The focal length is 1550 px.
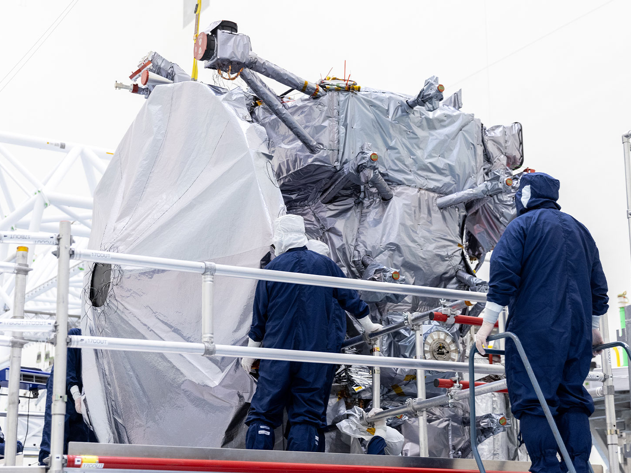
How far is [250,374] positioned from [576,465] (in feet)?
10.1

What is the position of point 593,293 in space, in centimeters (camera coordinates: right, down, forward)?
(169, 35, 946)

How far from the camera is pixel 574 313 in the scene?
8822 millimetres

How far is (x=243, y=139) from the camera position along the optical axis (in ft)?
39.1

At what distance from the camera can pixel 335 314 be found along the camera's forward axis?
1091 cm

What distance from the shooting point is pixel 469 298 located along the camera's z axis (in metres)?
10.6

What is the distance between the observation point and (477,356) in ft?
47.9

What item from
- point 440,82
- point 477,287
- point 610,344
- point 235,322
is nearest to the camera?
point 610,344

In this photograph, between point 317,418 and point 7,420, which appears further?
point 317,418

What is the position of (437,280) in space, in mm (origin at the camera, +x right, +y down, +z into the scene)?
(1088, 398, 13892)

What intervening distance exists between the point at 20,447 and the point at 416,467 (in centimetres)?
884

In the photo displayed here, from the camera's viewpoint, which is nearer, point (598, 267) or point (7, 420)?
point (7, 420)

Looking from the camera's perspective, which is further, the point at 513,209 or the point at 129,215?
the point at 513,209

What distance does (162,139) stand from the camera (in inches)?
512

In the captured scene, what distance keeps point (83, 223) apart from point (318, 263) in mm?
16071

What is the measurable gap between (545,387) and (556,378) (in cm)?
8

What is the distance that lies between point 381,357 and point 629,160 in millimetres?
3482

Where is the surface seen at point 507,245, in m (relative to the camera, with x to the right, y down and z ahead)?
(1.11, 0.05, 8.99)

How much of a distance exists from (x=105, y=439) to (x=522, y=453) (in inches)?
186

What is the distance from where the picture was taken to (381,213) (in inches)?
541

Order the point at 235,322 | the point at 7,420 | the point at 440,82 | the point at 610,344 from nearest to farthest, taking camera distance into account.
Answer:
the point at 7,420
the point at 610,344
the point at 235,322
the point at 440,82

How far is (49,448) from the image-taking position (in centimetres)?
1102

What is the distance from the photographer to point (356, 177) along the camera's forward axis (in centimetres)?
1311
